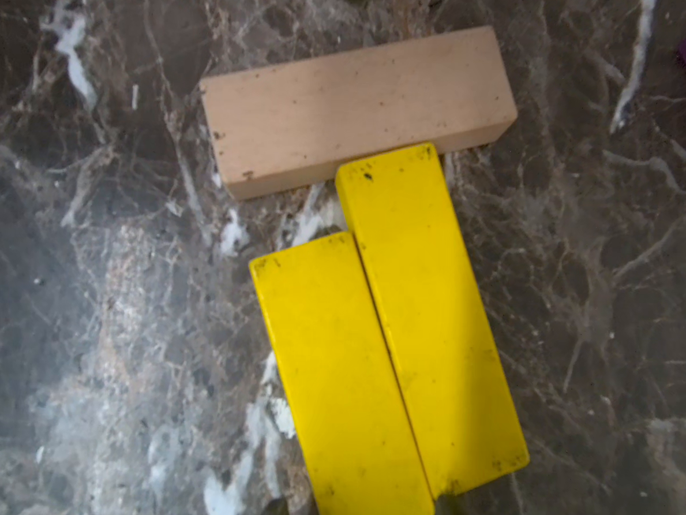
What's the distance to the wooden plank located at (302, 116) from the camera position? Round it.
Approximately 11 cm

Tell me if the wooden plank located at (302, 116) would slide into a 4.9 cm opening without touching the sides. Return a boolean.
True

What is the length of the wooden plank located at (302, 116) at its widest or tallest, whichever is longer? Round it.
Approximately 9 cm

